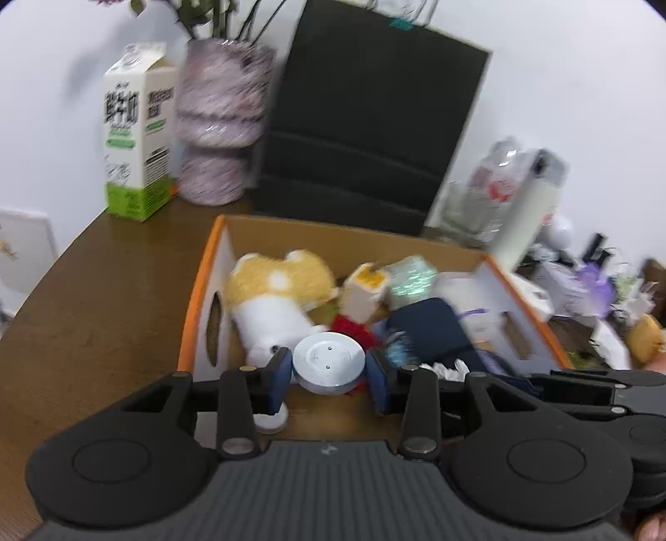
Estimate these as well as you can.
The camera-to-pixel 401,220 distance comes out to 45.8 centimeters.
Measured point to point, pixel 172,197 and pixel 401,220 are 35.5 centimeters apart.
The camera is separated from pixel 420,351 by 25.6 centimeters.
